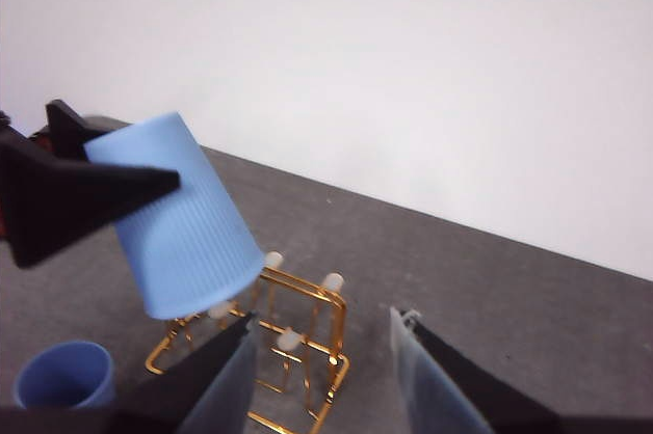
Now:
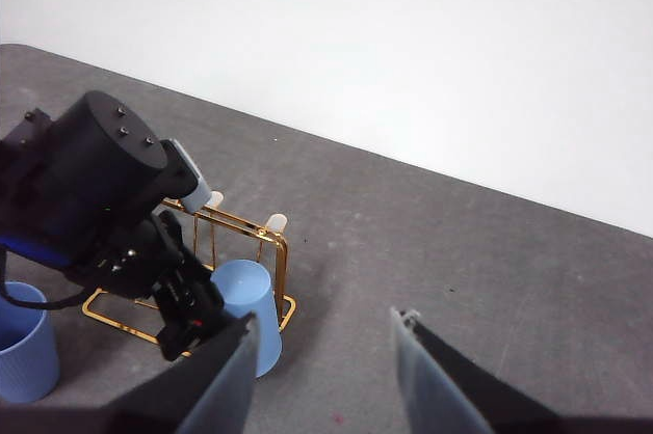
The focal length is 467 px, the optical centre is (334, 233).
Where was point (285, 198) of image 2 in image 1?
[336, 258]
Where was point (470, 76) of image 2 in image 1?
[521, 139]
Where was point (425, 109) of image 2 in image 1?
[476, 171]
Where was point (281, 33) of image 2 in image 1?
[335, 103]
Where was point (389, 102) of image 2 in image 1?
[439, 164]
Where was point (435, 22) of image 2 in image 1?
[484, 90]
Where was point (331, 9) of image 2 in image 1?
[382, 81]
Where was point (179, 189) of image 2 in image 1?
moved
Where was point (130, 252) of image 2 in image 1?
moved
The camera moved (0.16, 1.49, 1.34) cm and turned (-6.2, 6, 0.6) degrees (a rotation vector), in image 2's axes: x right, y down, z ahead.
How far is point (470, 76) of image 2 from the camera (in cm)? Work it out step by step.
Same point in image 1: (521, 139)
Lens distortion: small
Without the rotation = (521, 139) rotated by (6.2, -6, -0.6) degrees = (469, 88)
Parallax in y = 88 - 76 = 12 px
Pixels from centre = 88 - 233 = -145 px
Depth = (focal length * move down - pixels from centre * move ahead) / parallax = (467 * 1.49 - (-145) * 1.34) / 12 = (695.83 - (-194.3)) / 12 = 890.13 / 12 = 74.2 cm
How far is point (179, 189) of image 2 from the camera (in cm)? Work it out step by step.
Same point in image 1: it moved, so can't triangulate
Depth ~ 34.2 cm
